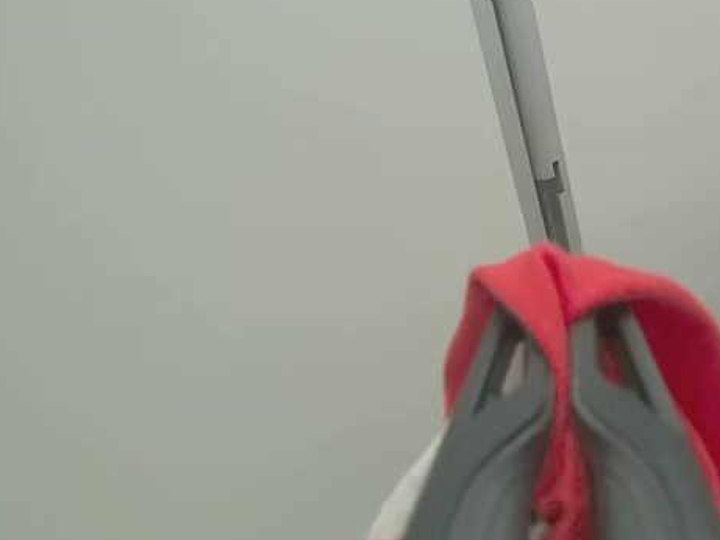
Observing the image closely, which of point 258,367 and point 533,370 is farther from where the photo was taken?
point 258,367

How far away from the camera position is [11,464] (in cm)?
56.5

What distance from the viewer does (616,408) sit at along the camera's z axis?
7.2 cm

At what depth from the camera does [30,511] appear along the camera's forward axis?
0.57 metres

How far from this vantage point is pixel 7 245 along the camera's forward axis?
55.1cm

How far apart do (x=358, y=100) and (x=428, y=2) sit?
115mm

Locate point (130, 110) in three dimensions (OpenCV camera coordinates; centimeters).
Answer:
(-15.1, -11.0, 57.5)

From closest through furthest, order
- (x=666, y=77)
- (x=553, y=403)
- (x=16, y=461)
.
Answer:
(x=553, y=403), (x=16, y=461), (x=666, y=77)

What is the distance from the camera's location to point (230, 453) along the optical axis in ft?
2.08

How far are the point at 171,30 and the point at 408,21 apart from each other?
0.20 metres

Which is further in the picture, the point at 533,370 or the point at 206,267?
the point at 206,267

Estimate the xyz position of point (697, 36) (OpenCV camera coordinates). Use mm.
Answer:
(399, -285, 849)

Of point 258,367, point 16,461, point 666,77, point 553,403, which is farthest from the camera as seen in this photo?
point 666,77

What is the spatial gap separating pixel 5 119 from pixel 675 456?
546 millimetres

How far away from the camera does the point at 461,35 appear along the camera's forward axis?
69.5cm

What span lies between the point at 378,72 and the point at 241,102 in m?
0.12

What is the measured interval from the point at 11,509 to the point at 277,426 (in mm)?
178

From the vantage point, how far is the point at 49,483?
0.58m

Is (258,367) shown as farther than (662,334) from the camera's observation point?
Yes

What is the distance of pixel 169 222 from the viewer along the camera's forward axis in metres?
0.59

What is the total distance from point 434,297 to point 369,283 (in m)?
0.07

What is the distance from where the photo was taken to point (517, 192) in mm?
746

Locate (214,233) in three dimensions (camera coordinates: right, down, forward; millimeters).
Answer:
(-102, -28, 612)
